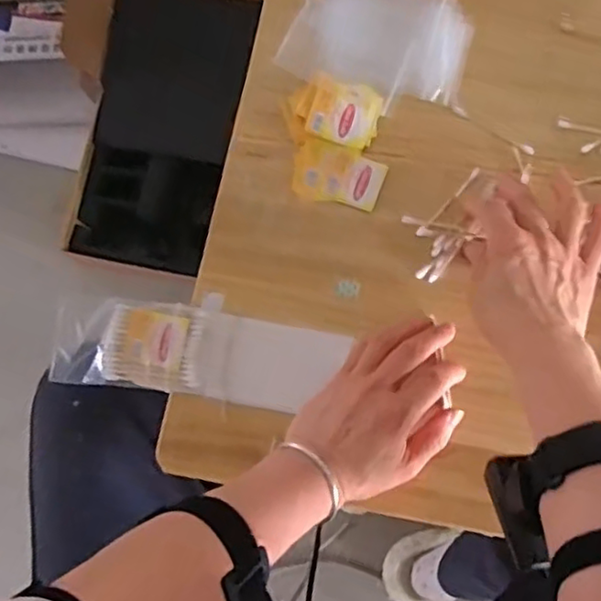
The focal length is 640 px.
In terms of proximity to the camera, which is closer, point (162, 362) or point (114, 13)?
point (162, 362)

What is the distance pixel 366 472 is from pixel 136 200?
3.066 ft

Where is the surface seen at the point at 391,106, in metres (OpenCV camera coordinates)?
(0.077, -0.157, 0.530)

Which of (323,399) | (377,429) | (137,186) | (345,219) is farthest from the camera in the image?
(137,186)

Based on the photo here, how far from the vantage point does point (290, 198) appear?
52.9cm

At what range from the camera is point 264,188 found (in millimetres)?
536

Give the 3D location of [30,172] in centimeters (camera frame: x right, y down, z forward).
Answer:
(-72.0, -33.8, 187.1)

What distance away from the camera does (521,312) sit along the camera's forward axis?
399 millimetres

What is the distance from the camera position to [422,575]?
862 millimetres

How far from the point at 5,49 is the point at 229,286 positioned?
4.034ft

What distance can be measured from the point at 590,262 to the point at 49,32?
1378mm

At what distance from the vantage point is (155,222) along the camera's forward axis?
1.241m

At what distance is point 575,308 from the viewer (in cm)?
40.8

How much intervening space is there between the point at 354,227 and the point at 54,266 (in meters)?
1.603

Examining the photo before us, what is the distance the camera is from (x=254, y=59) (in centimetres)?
57.2

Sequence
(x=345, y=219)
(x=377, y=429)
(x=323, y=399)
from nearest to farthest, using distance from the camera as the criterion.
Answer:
(x=377, y=429)
(x=323, y=399)
(x=345, y=219)

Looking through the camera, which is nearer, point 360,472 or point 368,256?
point 360,472

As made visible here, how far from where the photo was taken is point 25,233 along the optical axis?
74.45 inches

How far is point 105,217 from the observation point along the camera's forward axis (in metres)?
1.235

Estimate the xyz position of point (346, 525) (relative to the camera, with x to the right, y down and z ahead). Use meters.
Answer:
(0.075, 0.358, 0.983)

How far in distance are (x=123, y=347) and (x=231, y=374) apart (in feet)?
0.280

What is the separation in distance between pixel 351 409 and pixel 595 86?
341 mm

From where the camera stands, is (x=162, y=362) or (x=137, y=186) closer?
(x=162, y=362)
